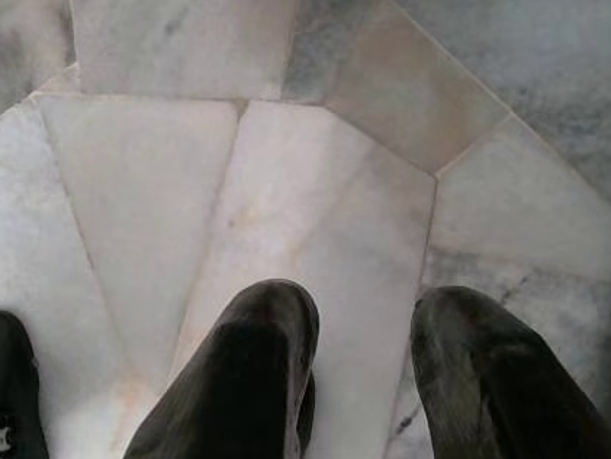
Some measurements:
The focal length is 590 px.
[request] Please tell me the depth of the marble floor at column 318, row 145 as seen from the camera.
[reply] I'd say 0.659 m.
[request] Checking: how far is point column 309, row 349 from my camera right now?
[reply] Depth: 0.104 m.
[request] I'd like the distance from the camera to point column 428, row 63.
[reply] I'd estimate 0.668 m.
